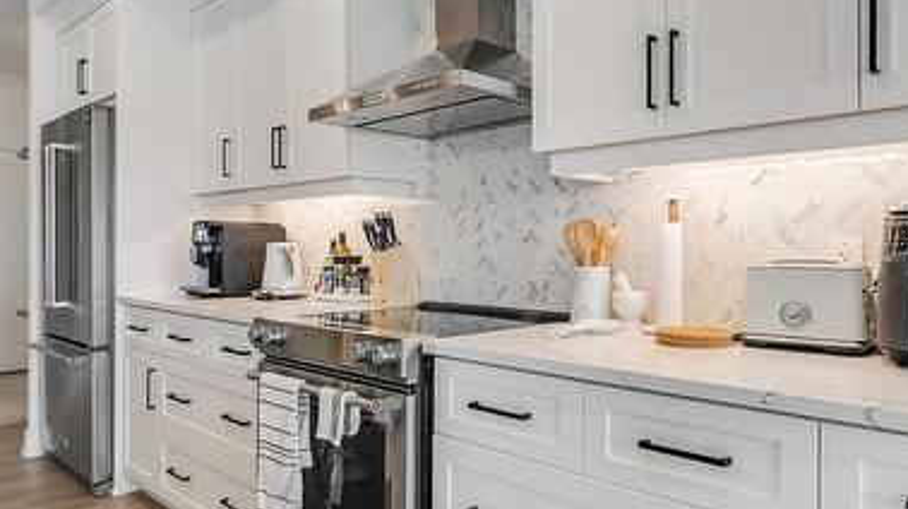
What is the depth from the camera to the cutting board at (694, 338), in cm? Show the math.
Edges: (654, 336), (734, 338)
Actual size parallel to the image plane: about 17.5 cm
Size in the image = sqrt((734 - 654)^2 + (338 - 336)^2) = 80 px
Focal length: about 680 px
Depth = focal length * actual size / size in the image = 680 * 17.5 / 80 = 148.8 cm
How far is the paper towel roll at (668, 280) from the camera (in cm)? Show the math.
Edges: (670, 223), (669, 325)
Actual size parallel to the image plane: about 26.6 cm
Size in the image = sqrt((670 - 669)^2 + (325 - 223)^2) = 102 px
Depth = focal length * actual size / size in the image = 680 * 26.6 / 102 = 177.3 cm
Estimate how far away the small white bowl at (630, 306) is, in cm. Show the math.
Edges: (612, 305), (649, 305)
Actual size parallel to the image plane: about 10.2 cm
Size in the image = 649 - 612 = 37 px
Depth = focal length * actual size / size in the image = 680 * 10.2 / 37 = 187.5 cm
